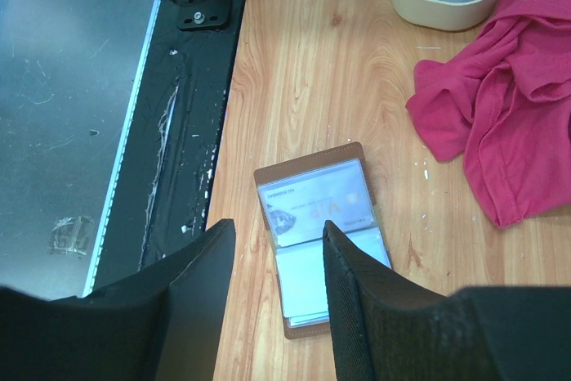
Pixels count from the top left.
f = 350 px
Q: Should the gripper translate right or left in the image frame to decrease separation from the credit card @ (319, 196)?
A: Right
Q: Is it true that advancing the gripper 0.08 m would make its fingertips overshoot the credit card @ (319, 196)?
A: No
Q: Please state how far the credit card @ (319, 196) has to travel left/right, up/down and forward/back, in directions relative to the camera, to get to the card holder @ (281, 178).
A: Left: 0.034 m / up: 0.016 m / forward: 0.004 m
